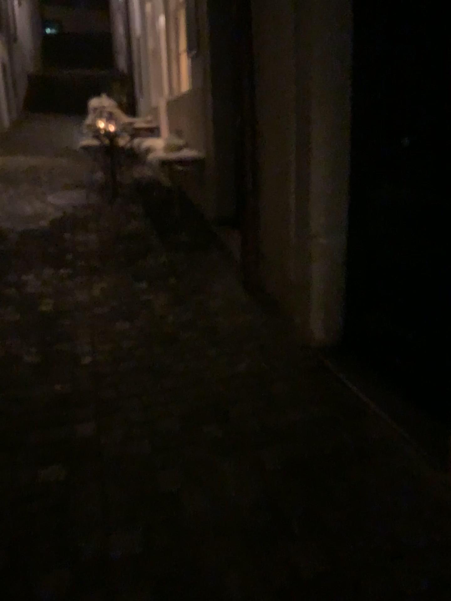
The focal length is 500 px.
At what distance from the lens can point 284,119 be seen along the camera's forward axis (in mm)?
2586

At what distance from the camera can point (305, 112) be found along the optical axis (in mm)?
2229

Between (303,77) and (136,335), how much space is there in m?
1.50

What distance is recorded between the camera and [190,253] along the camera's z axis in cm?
382

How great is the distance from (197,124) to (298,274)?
2.65m

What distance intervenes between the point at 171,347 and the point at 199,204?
2.54m

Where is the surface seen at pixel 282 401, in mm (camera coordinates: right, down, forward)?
(240, 450, 2109)

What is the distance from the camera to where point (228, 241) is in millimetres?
3922

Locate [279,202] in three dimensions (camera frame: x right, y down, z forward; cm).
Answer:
(30, -50, 275)

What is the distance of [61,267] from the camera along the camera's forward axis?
3.63 metres

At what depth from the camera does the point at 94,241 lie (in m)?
4.16

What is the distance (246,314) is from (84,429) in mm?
1199

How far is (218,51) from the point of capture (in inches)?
116

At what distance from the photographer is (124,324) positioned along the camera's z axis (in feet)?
9.18

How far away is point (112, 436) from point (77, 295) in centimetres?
142

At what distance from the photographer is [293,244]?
245 centimetres

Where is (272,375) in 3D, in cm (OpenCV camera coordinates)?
(22, 37, 229)

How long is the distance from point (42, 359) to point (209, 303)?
1013mm
